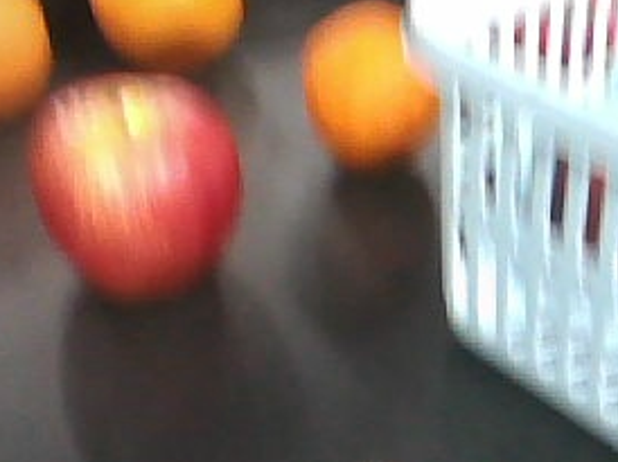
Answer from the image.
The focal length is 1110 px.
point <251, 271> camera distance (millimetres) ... 542
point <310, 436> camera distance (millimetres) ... 447
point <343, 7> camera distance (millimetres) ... 803
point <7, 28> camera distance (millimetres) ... 630
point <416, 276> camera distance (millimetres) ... 534
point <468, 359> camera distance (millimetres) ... 482
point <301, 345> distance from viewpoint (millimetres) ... 494
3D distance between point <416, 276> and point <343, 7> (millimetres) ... 325
